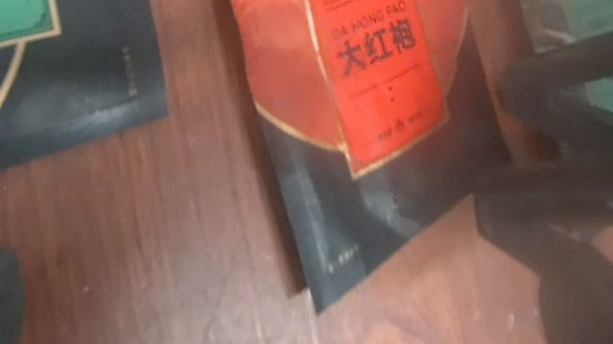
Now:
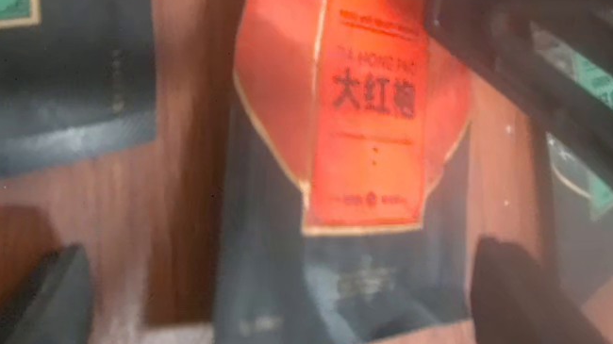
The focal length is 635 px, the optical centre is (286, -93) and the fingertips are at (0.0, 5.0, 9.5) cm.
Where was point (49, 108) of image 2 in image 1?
[77, 98]
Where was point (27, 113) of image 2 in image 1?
[61, 103]
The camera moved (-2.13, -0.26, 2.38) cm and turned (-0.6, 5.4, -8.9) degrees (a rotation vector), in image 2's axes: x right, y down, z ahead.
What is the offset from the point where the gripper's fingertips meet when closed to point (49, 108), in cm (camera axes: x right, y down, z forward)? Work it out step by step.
Same point in image 1: (77, 98)
Lens distortion: small
With the camera's turn undone = (77, 98) rotated by (0.6, -5.4, 8.9) degrees = (-19, 57)
Disparity in x = -19 - 49 = -68 px
Pixels from centre = -19 - 286 = -305 px
Depth = (focal length * move right - pixels from centre * move ahead) / disparity = (635 * (-2.13) - (-305) * 2.38) / (-68) = (-1352.55 - (-725.9)) / (-68) = -626.65 / (-68) = 9.2 cm
Right of the camera ~ -3.4 cm
Down from the camera ~ 2.7 cm
From the fingertips = (right, down, depth) - fingertips = (-3.4, 2.7, 9.2) - (0.0, 5.0, 9.5) = (-3.4, -2.3, -0.3) cm
If I closed now, would that point be between the fingertips? no
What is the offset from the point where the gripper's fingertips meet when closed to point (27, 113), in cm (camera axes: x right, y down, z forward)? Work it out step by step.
Same point in image 1: (61, 103)
Lens distortion: small
With the camera's turn undone = (61, 103) rotated by (0.6, -5.4, 8.9) degrees = (-37, 60)
Disparity in x = -37 - 27 = -64 px
Pixels from centre = -37 - 286 = -323 px
Depth = (focal length * move right - pixels from centre * move ahead) / disparity = (635 * (-2.13) - (-323) * 2.38) / (-64) = (-1352.55 - (-768.74)) / (-64) = -583.81 / (-64) = 9.1 cm
Right of the camera = (x - centre x) * depth / focal length = (27 - 286) * 9.1 / 635 = -3.7 cm
Down from the camera = (y - centre y) * depth / focal length = (113 - (-93)) * 9.1 / 635 = 3.0 cm
From the fingertips = (right, down, depth) - fingertips = (-3.7, 3.0, 9.1) - (0.0, 5.0, 9.5) = (-3.7, -2.0, -0.4) cm
If I closed now, would that point be between the fingertips? no
